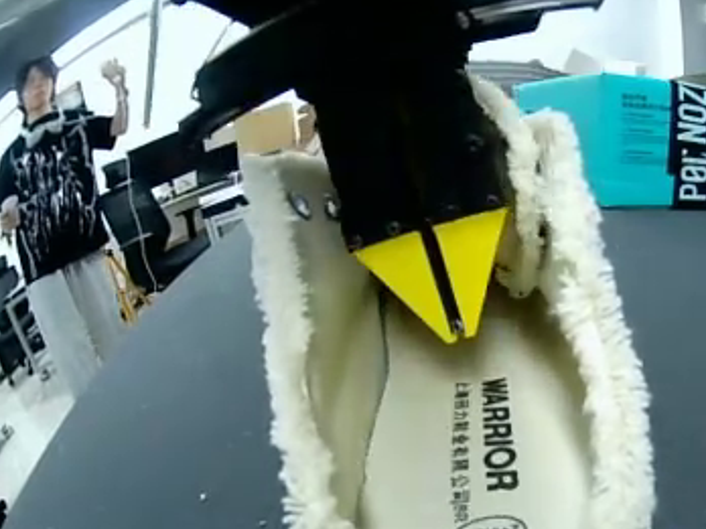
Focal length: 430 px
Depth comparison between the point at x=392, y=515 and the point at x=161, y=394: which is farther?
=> point at x=161, y=394
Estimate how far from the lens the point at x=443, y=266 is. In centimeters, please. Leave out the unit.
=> 11.8
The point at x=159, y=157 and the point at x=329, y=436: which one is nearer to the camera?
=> point at x=329, y=436
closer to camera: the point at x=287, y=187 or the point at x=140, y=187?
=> point at x=287, y=187
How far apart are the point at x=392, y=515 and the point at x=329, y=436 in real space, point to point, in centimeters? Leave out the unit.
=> 2.4
